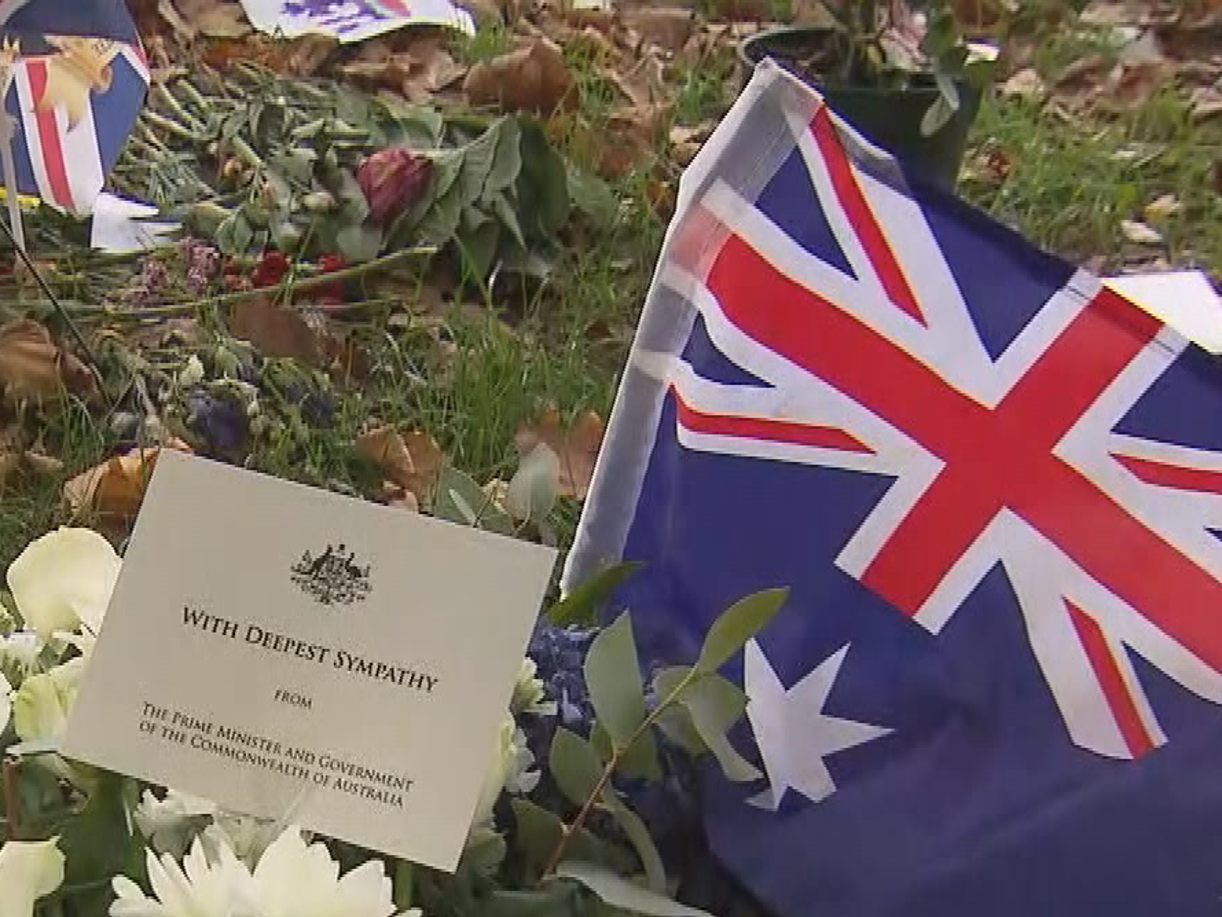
The span of the white card seen at (312, 656) from edge to edge is 13cm.
The white card seen at (312, 656) has a depth from the camera of 93cm.
